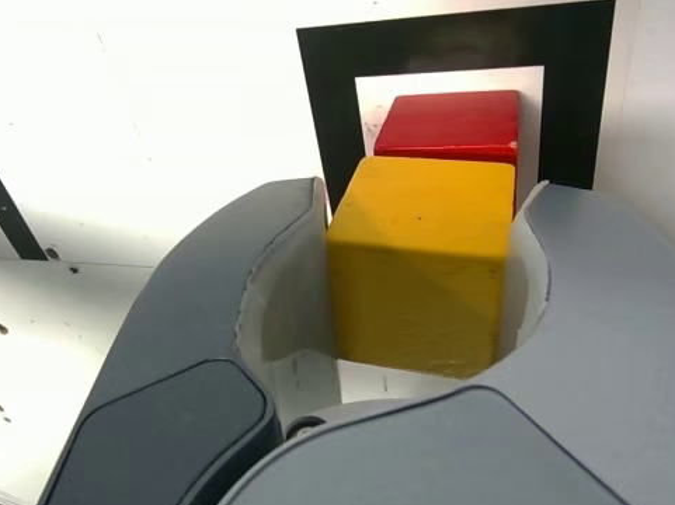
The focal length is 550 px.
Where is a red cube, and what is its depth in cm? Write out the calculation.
Pixel: (463, 125)
Endpoints: (384, 124), (517, 128)
Apparent size = sqrt((517 - 384)**2 + (128 - 124)**2) = 133 px
Physical size ~ 4.0 cm
Distance = focal length * physical size / apparent size = 550 * 4.0 / 133 = 16.5 cm
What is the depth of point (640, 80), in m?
0.17
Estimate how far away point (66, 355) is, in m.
0.35
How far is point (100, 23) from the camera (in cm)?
20.4
